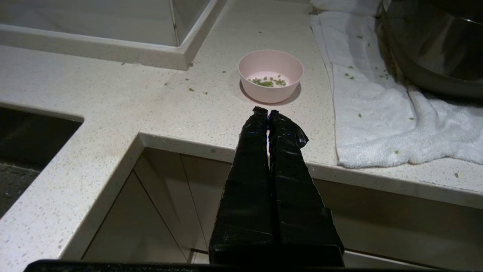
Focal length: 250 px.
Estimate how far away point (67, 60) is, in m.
0.516
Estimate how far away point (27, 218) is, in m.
0.305
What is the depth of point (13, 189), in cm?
55.0
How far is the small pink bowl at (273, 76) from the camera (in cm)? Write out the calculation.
Actual size ≈ 11.5 cm
Opposite edges: (240, 76), (302, 76)
Size in the image = 302 - 240 = 62 px
Depth = focal length × actual size / size in the image = 250 × 11.5 / 62 = 46.4 cm
